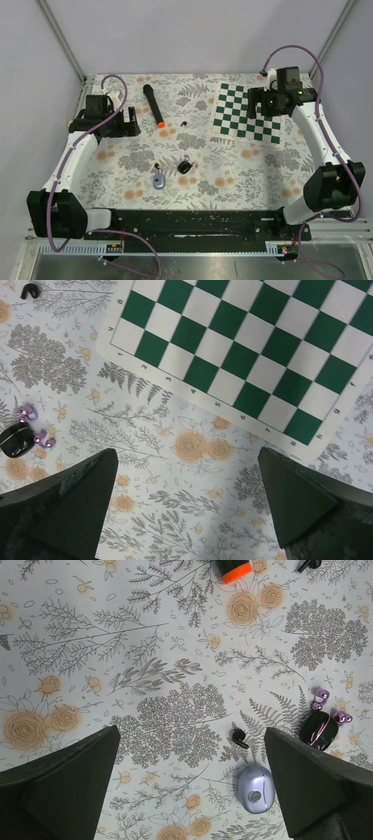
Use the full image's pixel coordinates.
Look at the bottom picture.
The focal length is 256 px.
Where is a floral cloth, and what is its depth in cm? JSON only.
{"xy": [119, 643], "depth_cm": 28.0}
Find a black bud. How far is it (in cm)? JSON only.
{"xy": [239, 737], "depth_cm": 32.0}
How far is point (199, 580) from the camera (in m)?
0.288
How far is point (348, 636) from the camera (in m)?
0.344
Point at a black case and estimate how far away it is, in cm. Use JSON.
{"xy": [318, 729], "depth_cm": 33.0}
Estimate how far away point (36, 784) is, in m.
0.072
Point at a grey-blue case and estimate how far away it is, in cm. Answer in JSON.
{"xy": [255, 788], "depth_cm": 31.7}
